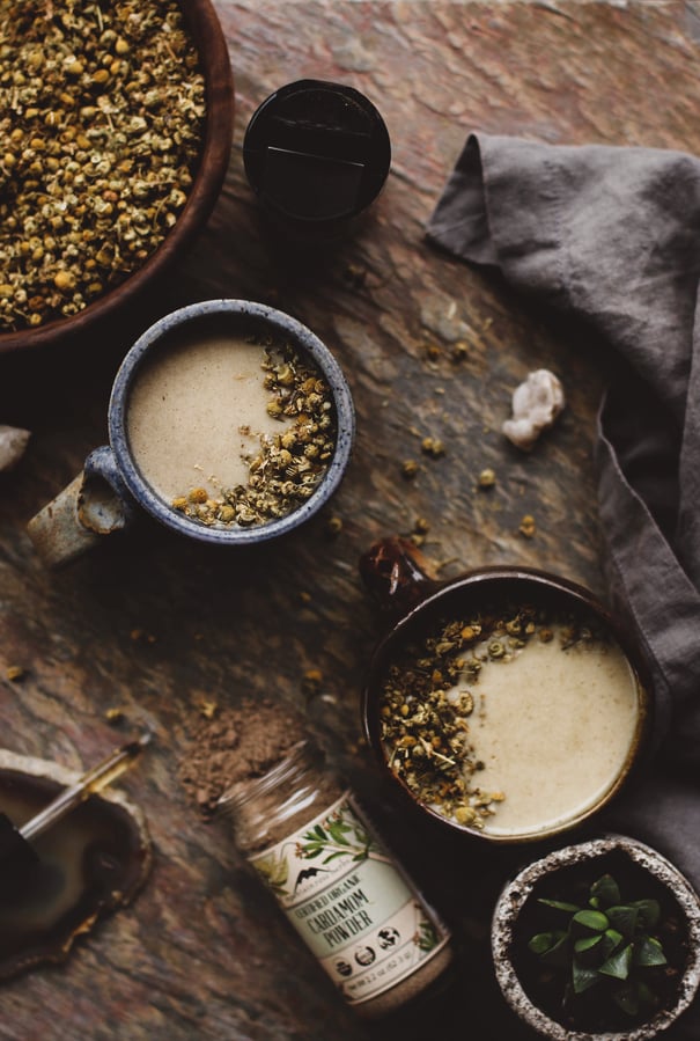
is the dark brown bottle cap @ 316,152 thinner than 23 mm across
Answer in JSON.
Answer:
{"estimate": false}
If you stretched a string from the brown glazed ceramic mug @ 501,696 straight to the spice bottle @ 338,885, how long would it be, in mm? Answer in JSON.
Answer:
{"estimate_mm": 87}
Depth of the dark brown bottle cap @ 316,152 from the viewer, in mm? Answer in JSON.
Answer:
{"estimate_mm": 505}
Does the brown glazed ceramic mug @ 501,696 fit in 200 mm of space side to side? Answer in JSON.
Answer:
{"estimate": true}
Give me a length estimate for the spice bottle @ 338,885. [mm] Answer in JSON.
Answer:
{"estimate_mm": 94}
Measure the width of the spice bottle @ 338,885 from the image. [mm] Answer in JSON.
Answer:
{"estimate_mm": 42}
